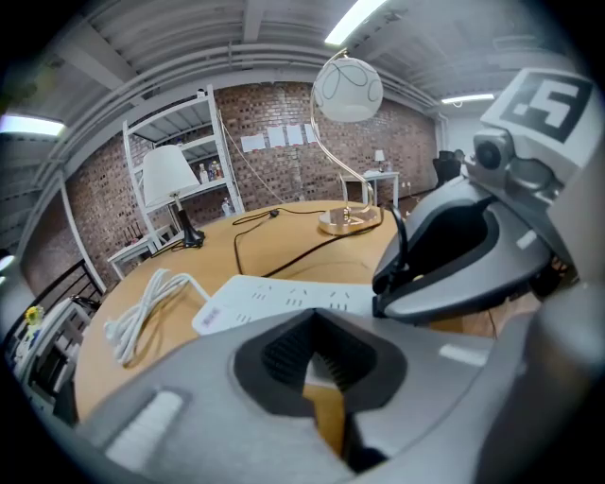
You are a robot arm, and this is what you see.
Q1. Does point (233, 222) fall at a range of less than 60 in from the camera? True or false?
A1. True.

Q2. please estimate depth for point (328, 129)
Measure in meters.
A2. Roughly 1.770 m.

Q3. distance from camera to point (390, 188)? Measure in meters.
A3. Roughly 2.597 m.

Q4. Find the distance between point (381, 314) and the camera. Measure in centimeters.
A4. Roughly 8.0 cm.

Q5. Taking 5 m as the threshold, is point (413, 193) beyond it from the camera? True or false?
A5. False.

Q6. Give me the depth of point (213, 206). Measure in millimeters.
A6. Roughly 1600 mm.

